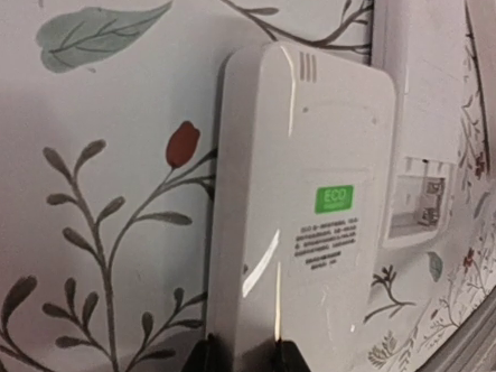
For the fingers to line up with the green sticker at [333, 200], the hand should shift 0.9 inches right.
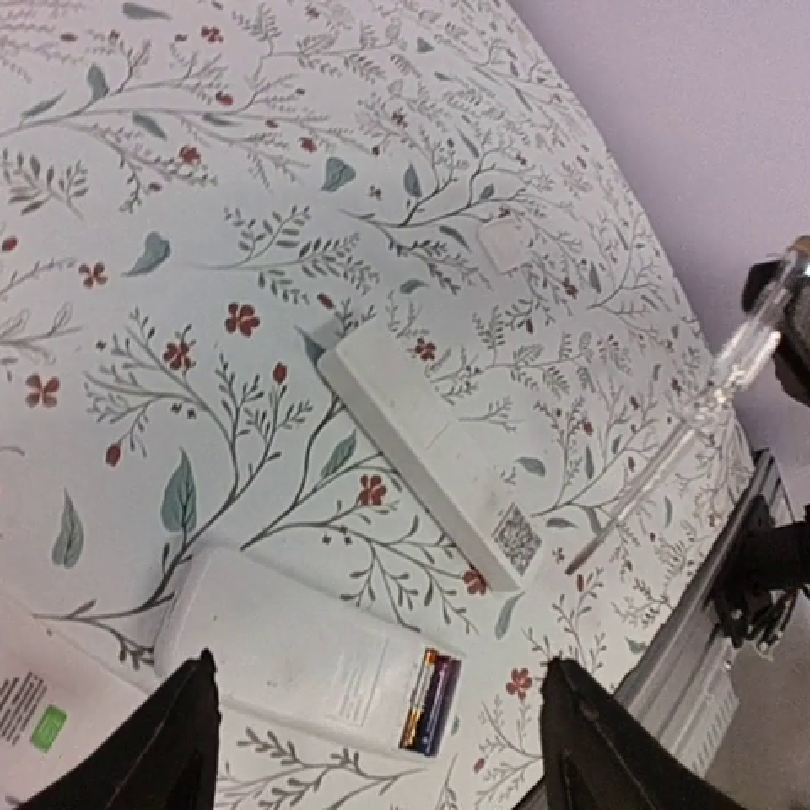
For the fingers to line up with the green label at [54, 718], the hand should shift 3.9 inches left.
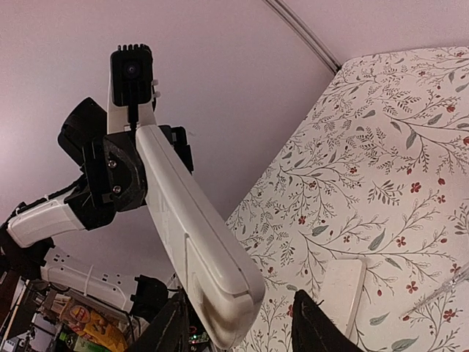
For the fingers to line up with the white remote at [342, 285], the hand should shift 5.3 inches right.
